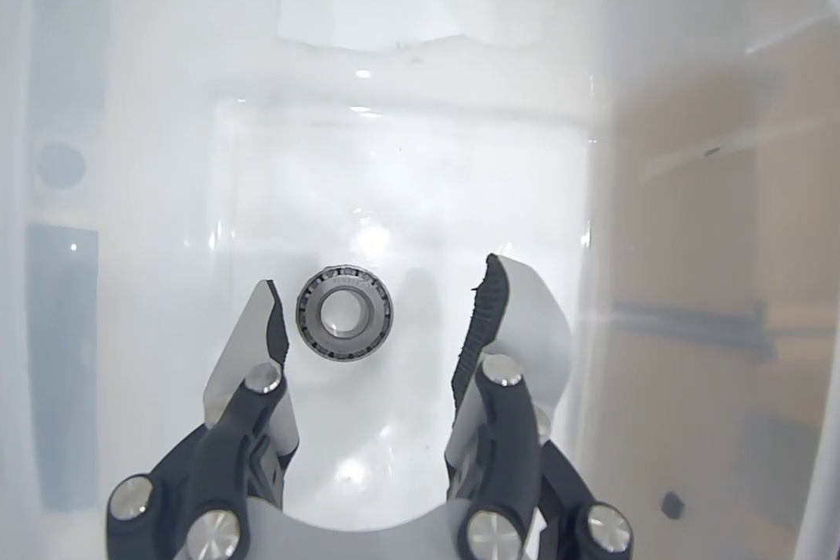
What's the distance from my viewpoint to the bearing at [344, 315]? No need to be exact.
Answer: 15 cm
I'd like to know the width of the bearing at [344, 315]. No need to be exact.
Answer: 4 cm
